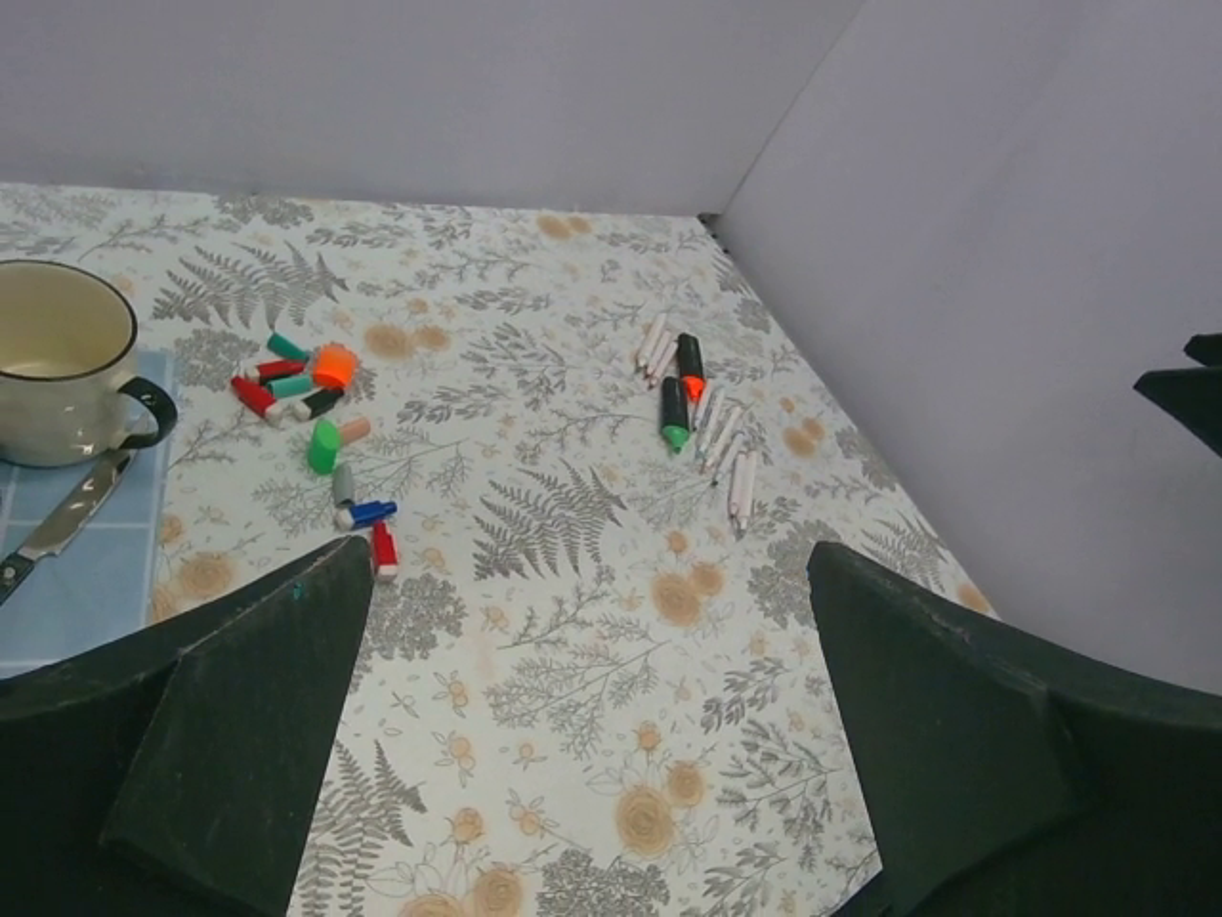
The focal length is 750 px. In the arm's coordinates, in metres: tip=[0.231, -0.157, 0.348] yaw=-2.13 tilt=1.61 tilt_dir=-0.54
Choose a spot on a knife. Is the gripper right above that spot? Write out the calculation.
Knife: at (58, 524)
Going straight down, the gripper lands at: (300, 899)
Error right in the image: about -0.180 m
Error up in the image: about 0.168 m
Image right, in the arm's axes = (cos(yaw), sin(yaw)) = (cos(-2.13), sin(-2.13)) = (-0.531, -0.848)
Image up, in the arm's axes = (-sin(yaw), cos(yaw)) = (0.848, -0.531)
Move = error right * image right + error up * image up = -0.180 * (-0.531, -0.848) + 0.168 * (0.848, -0.531) = (0.238, 0.063) m
New position = tip + move = (0.231, -0.157) + (0.238, 0.063) = (0.469, -0.094) m
Distance to move = sqrt(0.238^2 + 0.063^2) = 0.246 m
Lined up (within 0.02 m)? 0.246 >= 0.02, so no
